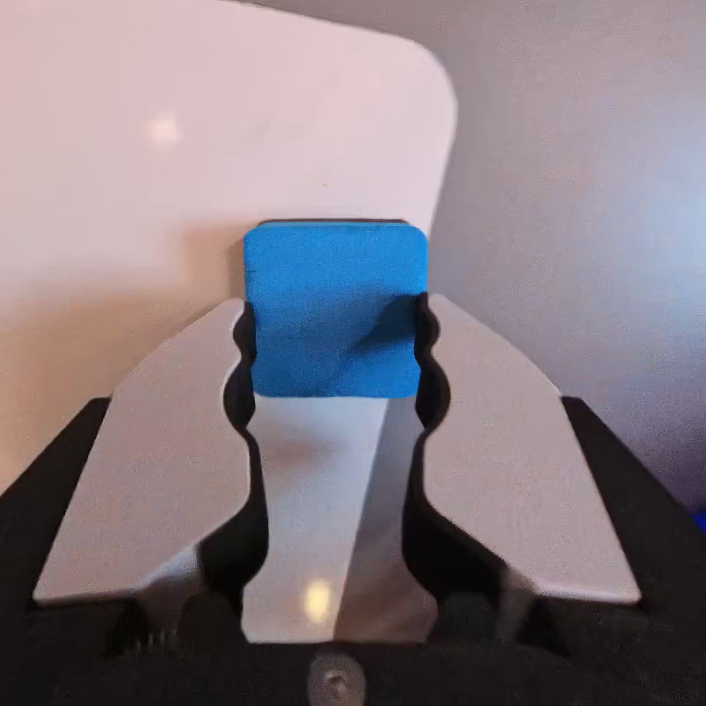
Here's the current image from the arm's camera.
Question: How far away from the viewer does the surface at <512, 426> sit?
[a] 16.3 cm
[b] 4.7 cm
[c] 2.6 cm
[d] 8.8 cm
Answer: d

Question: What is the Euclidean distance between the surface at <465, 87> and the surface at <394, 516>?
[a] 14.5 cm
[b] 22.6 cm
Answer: a

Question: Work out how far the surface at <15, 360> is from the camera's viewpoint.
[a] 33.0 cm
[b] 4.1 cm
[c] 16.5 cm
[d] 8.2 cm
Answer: c

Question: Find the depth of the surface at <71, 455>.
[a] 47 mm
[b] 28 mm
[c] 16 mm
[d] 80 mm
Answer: d

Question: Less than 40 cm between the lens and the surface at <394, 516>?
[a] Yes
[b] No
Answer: a

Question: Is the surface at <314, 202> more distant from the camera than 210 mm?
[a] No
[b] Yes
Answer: a

